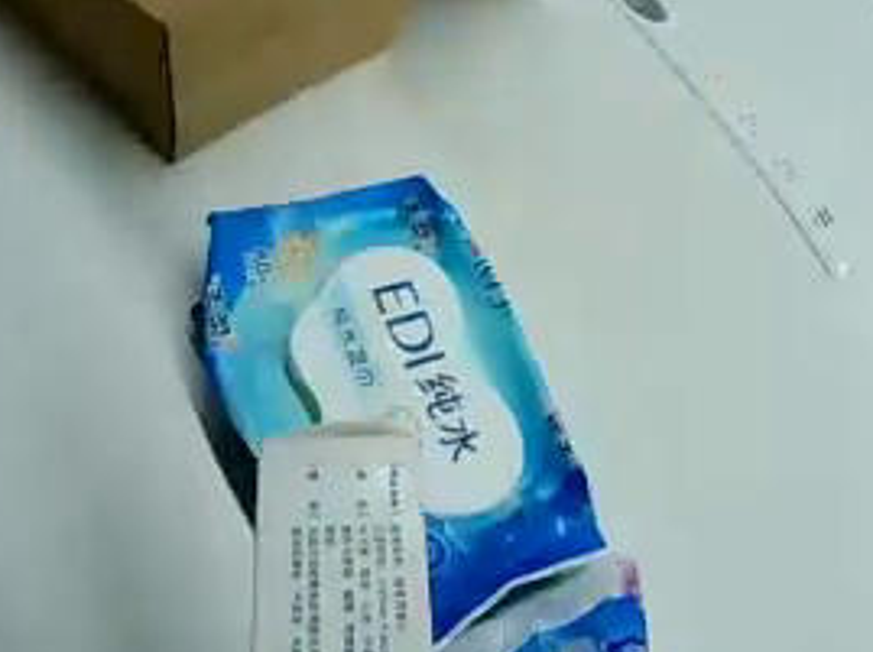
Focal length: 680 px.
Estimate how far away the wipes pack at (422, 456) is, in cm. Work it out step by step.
Actual size ≈ 16.8 cm
Edges: (283, 204), (498, 593)
Size in the image = √((498 − 283)² + (593 − 204)²) = 444 px
Distance from the camera = focal length × actual size / size in the image = 680 × 16.8 / 444 = 25.7 cm
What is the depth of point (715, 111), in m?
0.394
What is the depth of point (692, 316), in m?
0.327
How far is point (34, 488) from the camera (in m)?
0.250
